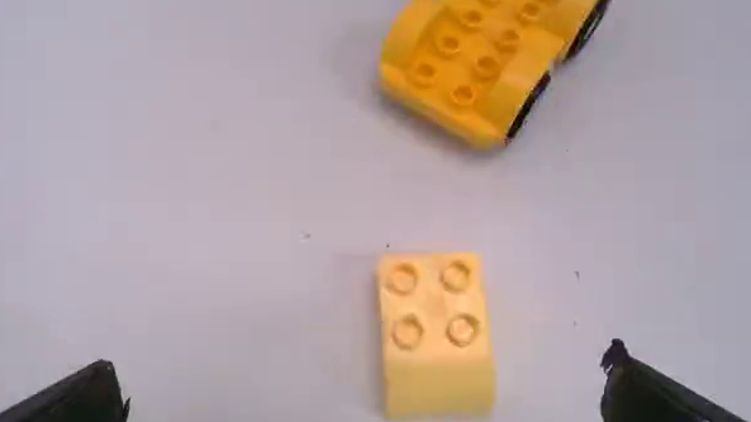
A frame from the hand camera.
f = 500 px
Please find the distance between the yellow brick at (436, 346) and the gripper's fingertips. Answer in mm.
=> 54 millimeters
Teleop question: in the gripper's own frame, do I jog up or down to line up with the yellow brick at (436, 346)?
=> down
